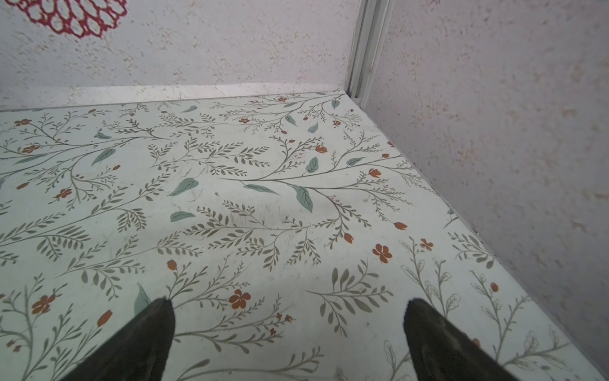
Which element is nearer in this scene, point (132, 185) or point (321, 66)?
point (132, 185)

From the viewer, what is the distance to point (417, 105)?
0.37 meters

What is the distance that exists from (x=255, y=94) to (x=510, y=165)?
389 millimetres

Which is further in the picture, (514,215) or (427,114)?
(427,114)

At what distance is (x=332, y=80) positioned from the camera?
49.8 cm

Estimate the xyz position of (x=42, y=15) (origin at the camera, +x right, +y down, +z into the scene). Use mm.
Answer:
(-370, -231, 305)

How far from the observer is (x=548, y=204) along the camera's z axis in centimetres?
24.3

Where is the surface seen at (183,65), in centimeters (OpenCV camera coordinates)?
(-21.1, -20.6, 39.9)

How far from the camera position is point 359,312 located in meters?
0.19

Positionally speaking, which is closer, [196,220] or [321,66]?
[196,220]

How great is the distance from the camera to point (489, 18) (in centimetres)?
26.0

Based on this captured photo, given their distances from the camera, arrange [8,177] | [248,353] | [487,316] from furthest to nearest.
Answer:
[8,177]
[487,316]
[248,353]

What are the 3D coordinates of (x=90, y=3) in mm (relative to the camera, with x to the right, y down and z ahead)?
(-307, -251, 312)

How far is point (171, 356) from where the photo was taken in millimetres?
157

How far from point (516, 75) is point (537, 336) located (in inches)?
8.60

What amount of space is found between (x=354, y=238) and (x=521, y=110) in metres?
0.21

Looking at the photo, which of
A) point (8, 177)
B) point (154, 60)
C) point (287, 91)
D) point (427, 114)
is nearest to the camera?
point (8, 177)

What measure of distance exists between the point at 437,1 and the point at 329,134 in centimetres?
21.0

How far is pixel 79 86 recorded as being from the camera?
37.1 cm

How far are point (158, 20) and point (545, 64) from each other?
0.48 meters

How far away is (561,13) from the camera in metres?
0.21

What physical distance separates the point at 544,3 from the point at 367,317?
0.30m

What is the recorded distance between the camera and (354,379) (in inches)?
6.37
